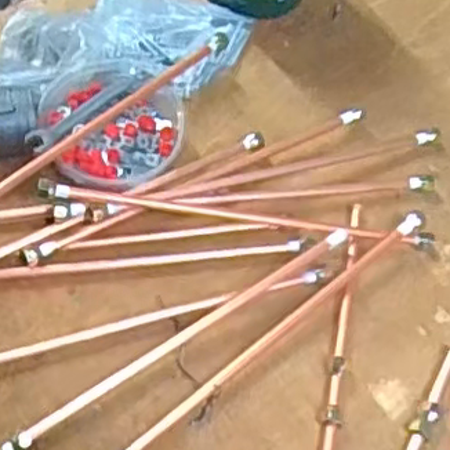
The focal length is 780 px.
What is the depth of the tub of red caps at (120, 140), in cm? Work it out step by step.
Edge pixels: (39, 120), (185, 120)
Physical size ≈ 11.6 cm
Apparent size = 185 − 39 = 146 px
Distance = focal length × physical size ÷ apparent size = 780 × 11.6 ÷ 146 = 62.0 cm
